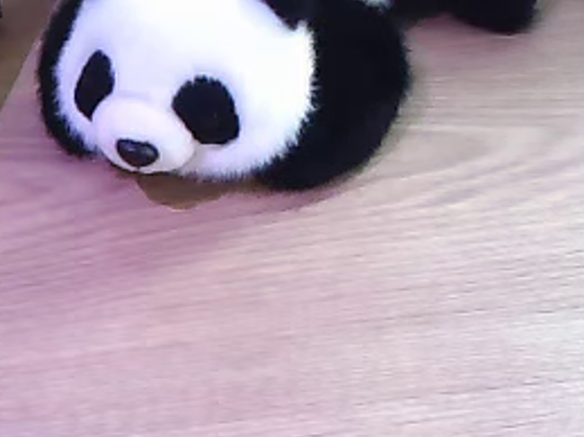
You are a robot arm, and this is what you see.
### Along the viewing direction, how far away is pixel (377,25)?
approx. 0.34 m

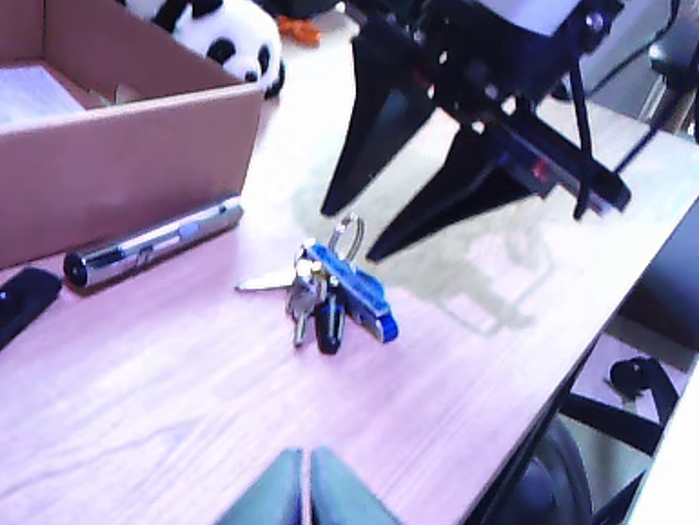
### Along the viewing direction, how far away is pixel (84,278)?
approx. 0.34 m

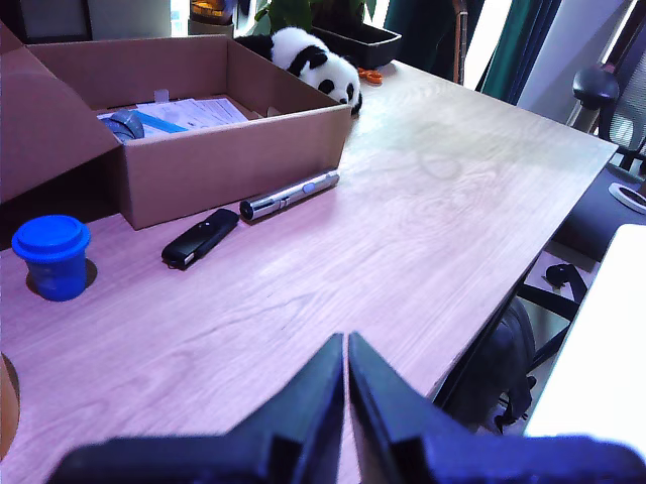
### Along the viewing direction, how far away is pixel (289,341)?
approx. 0.27 m

